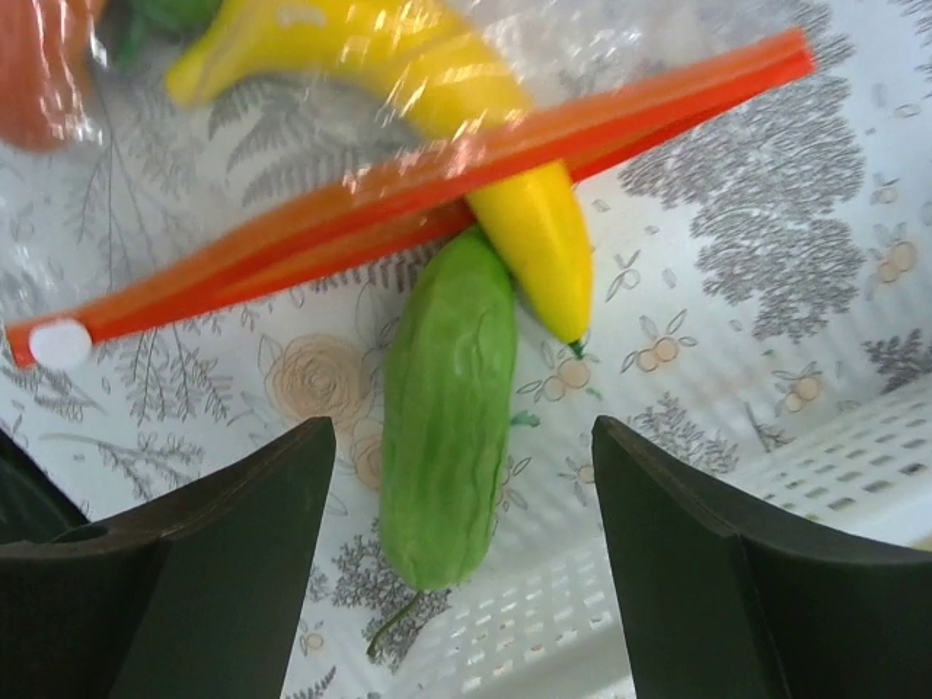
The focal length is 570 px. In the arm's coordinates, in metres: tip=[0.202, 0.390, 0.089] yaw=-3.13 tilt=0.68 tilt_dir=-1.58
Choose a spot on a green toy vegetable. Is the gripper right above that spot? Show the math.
Green toy vegetable: pixel (452, 353)
Where the gripper would land: (461, 395)
Error right in the picture ≈ -0.003 m
Error up in the picture ≈ 0.014 m
Picture right, in the arm's axes = (cos(yaw), sin(yaw)) = (cos(-3.13), sin(-3.13)) = (-1.000, -0.012)
Picture up, in the arm's axes = (-sin(yaw), cos(yaw)) = (0.012, -1.000)
Move = error right × picture right + error up × picture up = -0.003 × (-1.000, -0.012) + 0.014 × (0.012, -1.000) = (0.003, -0.014) m
Goal = tip + move = (0.202, 0.390) + (0.003, -0.014) = (0.205, 0.376) m
Distance to move = √(0.003² + (-0.014)²) = 0.014 m
Lined up (within 0.02 m)? 0.014 < 0.02, so yes
